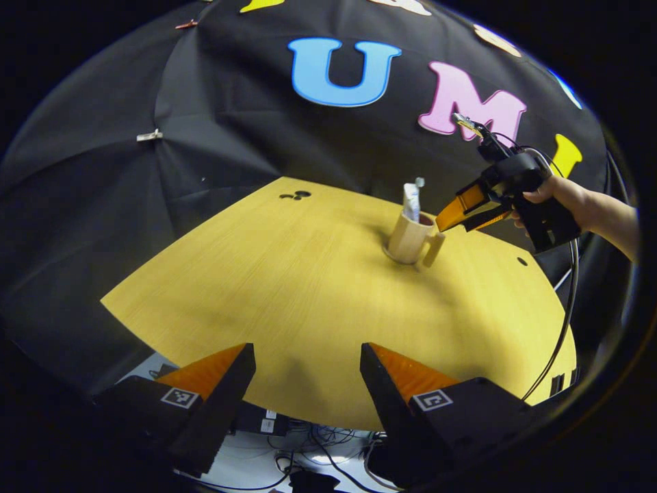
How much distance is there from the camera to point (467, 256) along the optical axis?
541 mm

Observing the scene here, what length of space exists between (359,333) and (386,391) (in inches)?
8.29

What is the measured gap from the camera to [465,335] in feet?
0.99

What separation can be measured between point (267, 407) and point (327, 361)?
0.332 ft

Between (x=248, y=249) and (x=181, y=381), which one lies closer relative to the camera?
(x=181, y=381)

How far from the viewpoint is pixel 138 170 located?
46.0 centimetres

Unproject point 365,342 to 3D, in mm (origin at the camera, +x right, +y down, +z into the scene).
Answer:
(54, 151, 278)

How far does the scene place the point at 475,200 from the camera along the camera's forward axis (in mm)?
267

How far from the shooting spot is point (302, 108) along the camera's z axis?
566mm

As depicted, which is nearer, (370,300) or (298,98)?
(370,300)

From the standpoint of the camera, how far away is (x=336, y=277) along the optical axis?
1.274 feet

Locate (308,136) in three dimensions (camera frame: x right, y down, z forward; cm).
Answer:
(-5.8, -41.8, 64.9)

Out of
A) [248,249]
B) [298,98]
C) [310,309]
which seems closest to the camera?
[310,309]

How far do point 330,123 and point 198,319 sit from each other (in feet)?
2.25

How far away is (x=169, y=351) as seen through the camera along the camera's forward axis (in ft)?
0.64

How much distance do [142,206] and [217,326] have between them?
23.60 inches

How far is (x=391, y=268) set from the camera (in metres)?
0.44

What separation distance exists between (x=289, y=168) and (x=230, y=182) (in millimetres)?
223

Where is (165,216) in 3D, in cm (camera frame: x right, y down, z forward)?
(-57.8, -13.1, 62.3)

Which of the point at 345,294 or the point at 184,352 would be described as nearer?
the point at 184,352

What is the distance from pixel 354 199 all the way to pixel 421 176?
25.0 cm

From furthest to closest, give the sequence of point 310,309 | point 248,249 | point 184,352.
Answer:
point 248,249, point 310,309, point 184,352

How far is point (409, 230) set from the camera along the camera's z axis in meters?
0.42
